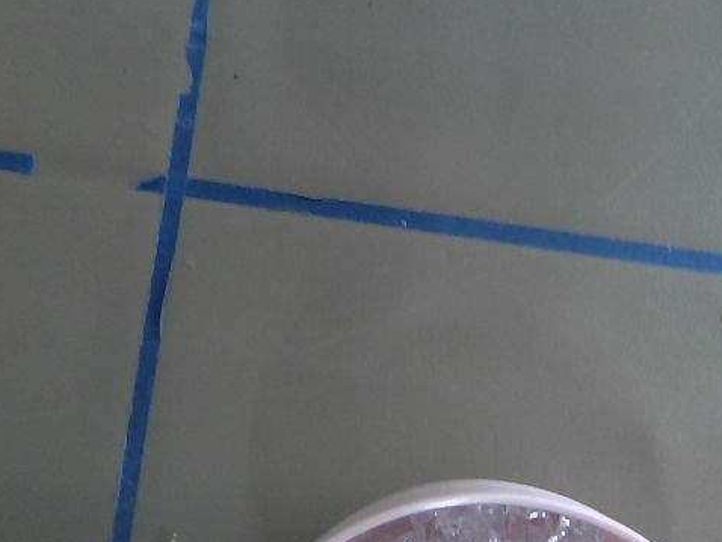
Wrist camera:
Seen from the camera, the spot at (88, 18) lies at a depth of 0.343m.
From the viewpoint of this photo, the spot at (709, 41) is 0.324m away.
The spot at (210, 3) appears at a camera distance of 0.339m.
